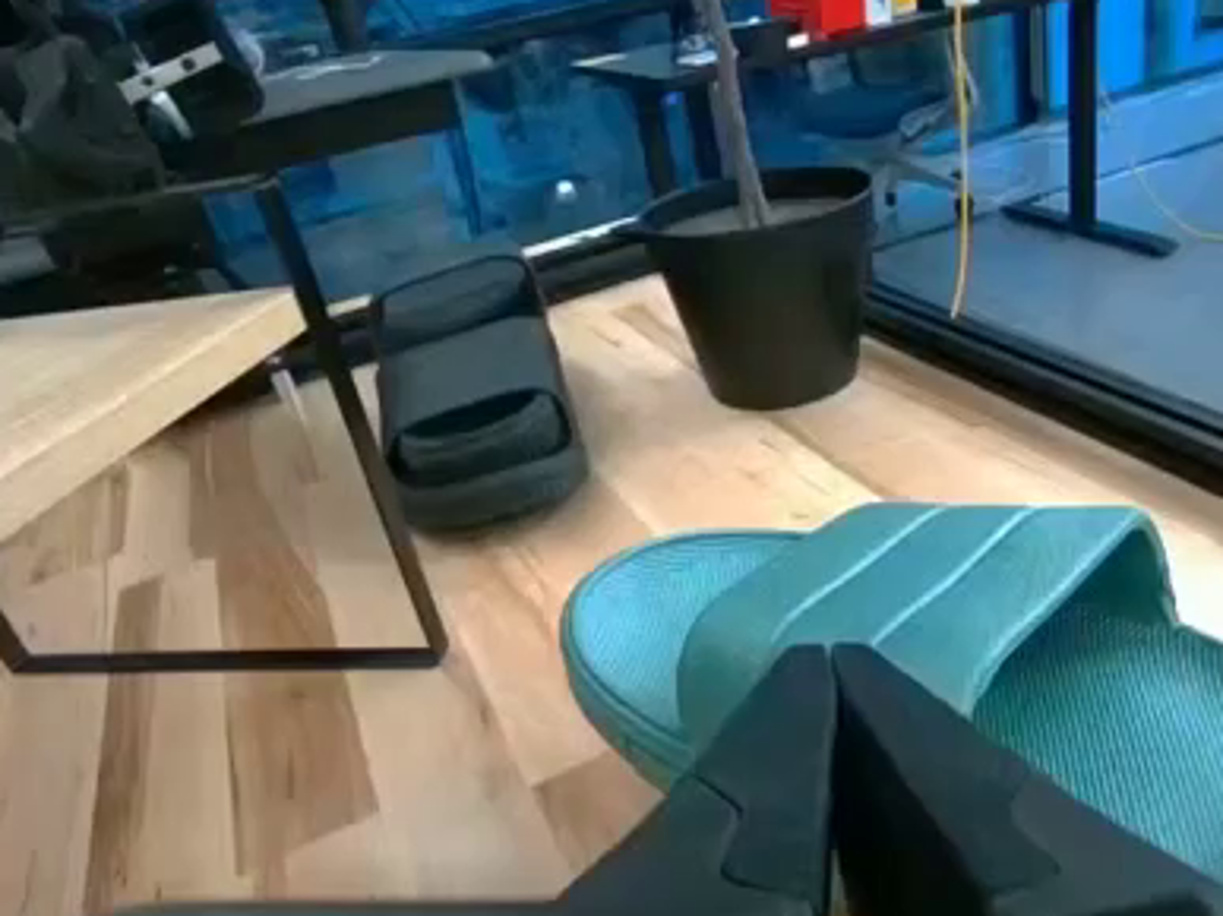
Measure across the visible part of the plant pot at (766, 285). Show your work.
True size ≈ 9.7 cm
Edges: (678, 309), (867, 272)
Apparent size = √((867 - 678)² + (309 - 272)²) = 193 px
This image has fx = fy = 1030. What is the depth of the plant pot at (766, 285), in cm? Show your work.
Depth = focal length · true size / apparent size = 1030 · 9.7 / 193 = 51.8 cm
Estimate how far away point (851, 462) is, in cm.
47.2
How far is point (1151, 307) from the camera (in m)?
2.917
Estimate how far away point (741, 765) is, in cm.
7.7
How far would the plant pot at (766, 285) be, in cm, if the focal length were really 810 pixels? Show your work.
Depth = focal length · true size / apparent size = 810 · 9.7 / 193 = 40.7 cm
